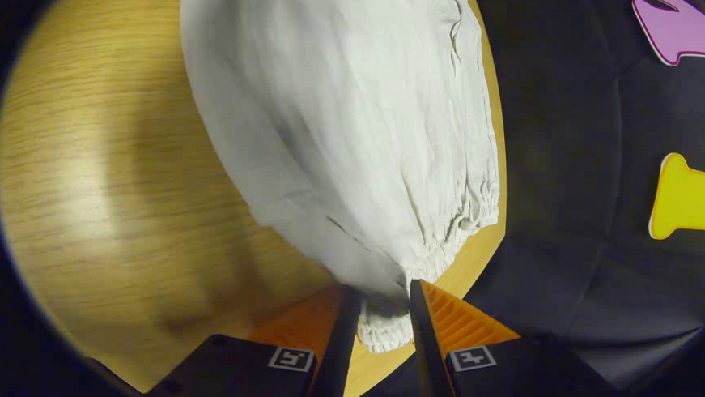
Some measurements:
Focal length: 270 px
The distance from the camera to the spot at <237, 75> is 8.3 centimetres.
The Euclidean distance from the spot at <278, 184> to the spot at <557, 292> measures 55.7 centimetres.
The range from the camera to the spot at <403, 155> is 15.8 centimetres.
Measured from the camera, the spot at <326, 121> is 11.1 centimetres away.
The spot at <557, 292> appears at a camera distance of 36.9 centimetres.
The spot at <542, 219> is at a depth of 41.3 centimetres.
The spot at <278, 184> lies at roughly 10.6 centimetres from the camera.
